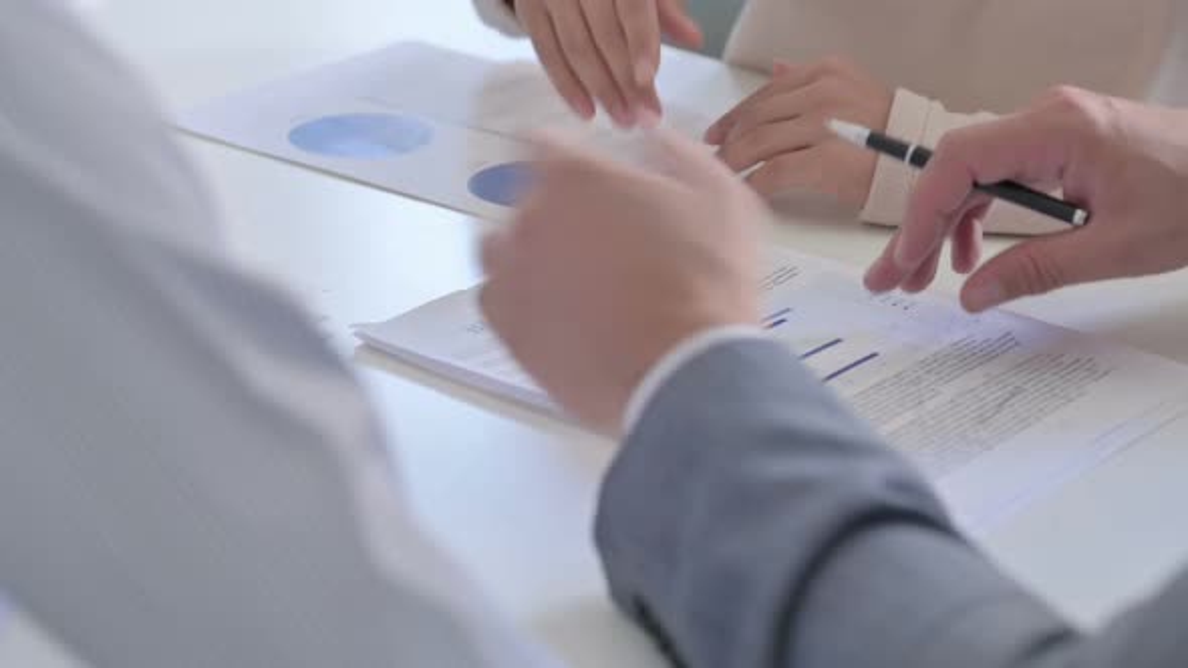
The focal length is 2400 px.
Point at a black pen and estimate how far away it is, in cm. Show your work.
Pixel: (985, 188)
Endpoints: (830, 123), (1088, 220)
Span in pixels = √((1088 − 830)² + (220 − 123)²) = 276 px
Real span ≈ 13.0 cm
Depth = focal length × real span / span in pixels = 2400 × 13.0 / 276 = 113.0 cm
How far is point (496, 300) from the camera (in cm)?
90.1
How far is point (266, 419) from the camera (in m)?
0.721
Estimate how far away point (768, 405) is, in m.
0.827
